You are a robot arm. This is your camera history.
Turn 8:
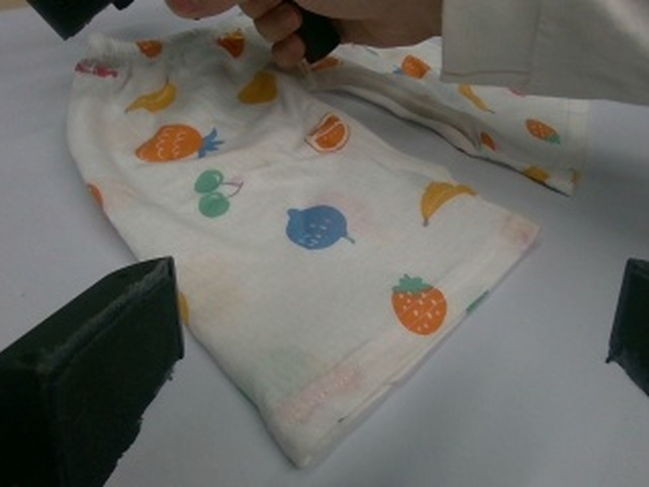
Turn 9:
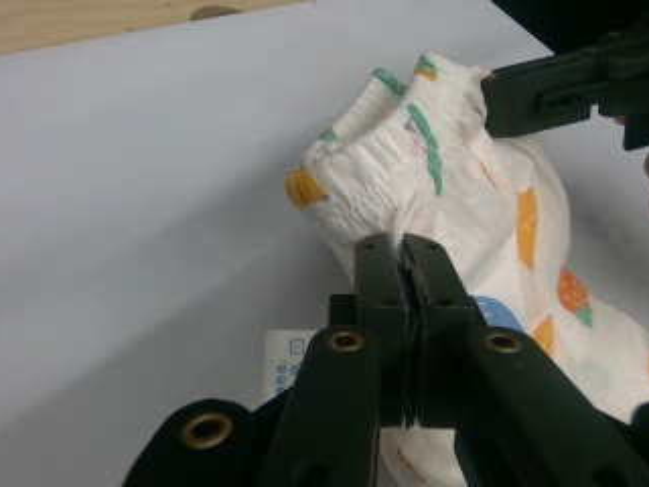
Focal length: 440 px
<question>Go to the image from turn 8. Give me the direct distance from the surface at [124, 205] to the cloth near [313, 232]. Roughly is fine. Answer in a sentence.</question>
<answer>Measured in 3D, the distance from the surface at [124, 205] to the cloth near [313, 232] is 82 millimetres.</answer>
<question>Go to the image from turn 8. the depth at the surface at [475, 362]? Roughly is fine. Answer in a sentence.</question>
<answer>The depth of the surface at [475, 362] is 167 millimetres.</answer>
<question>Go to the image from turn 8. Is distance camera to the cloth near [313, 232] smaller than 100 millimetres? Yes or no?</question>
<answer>no</answer>
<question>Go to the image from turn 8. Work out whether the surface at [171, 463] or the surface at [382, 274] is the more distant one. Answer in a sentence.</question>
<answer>For the surface at [171, 463] versus the surface at [382, 274], the deeper object is the surface at [382, 274].</answer>
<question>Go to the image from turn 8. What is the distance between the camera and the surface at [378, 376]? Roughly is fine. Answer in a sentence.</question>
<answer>The surface at [378, 376] lies at roughly 155 millimetres from the camera.</answer>
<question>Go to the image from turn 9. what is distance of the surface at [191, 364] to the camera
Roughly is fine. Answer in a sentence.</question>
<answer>The z-distance from the camera to the surface at [191, 364] is 140 millimetres.</answer>
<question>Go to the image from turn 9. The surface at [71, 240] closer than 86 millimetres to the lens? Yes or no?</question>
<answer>no</answer>
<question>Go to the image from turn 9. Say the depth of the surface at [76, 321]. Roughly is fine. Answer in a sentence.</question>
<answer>The depth of the surface at [76, 321] is 137 millimetres.</answer>
